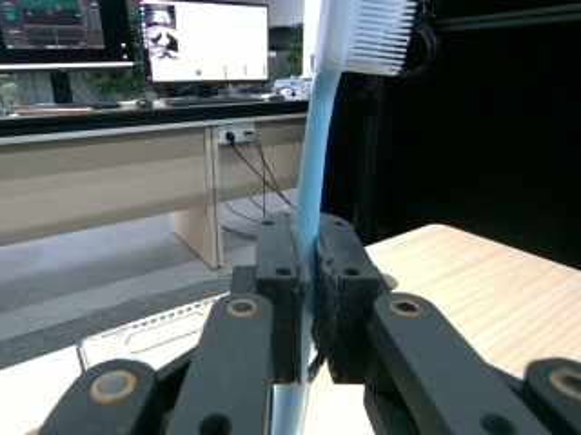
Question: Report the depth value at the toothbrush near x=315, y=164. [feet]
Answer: 0.3 ft.

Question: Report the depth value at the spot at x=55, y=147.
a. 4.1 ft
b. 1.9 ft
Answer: a.

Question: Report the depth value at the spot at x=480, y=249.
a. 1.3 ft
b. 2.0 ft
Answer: b.

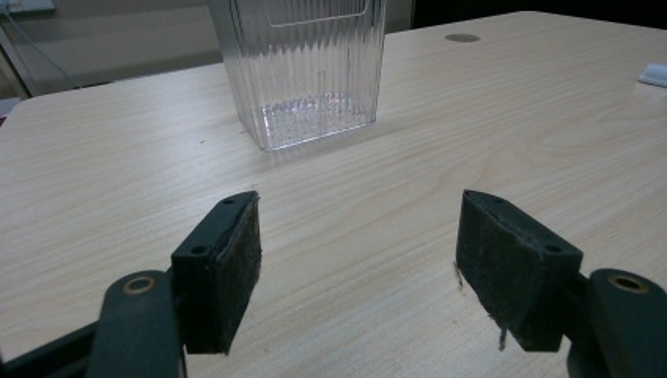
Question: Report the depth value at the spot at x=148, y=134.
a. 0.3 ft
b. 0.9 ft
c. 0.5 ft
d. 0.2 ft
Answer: b.

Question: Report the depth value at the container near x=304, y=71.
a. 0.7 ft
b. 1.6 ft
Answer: a.

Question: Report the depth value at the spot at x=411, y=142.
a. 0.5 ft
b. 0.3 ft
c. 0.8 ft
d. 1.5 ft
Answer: c.

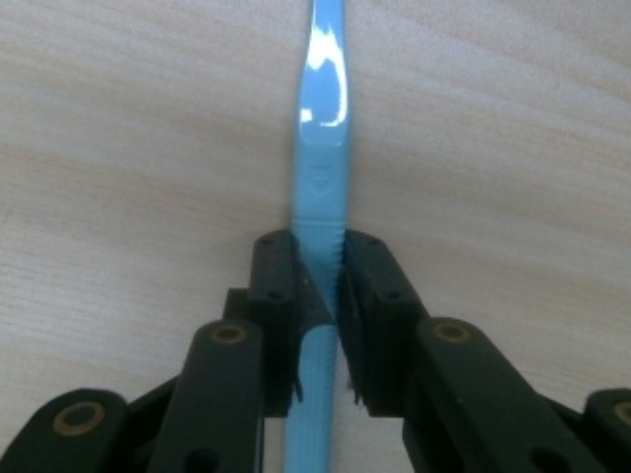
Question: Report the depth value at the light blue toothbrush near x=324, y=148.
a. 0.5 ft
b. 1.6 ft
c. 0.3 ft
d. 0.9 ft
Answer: c.

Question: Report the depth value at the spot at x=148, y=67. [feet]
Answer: 0.3 ft.

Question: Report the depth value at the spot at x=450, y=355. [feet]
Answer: 0.2 ft.

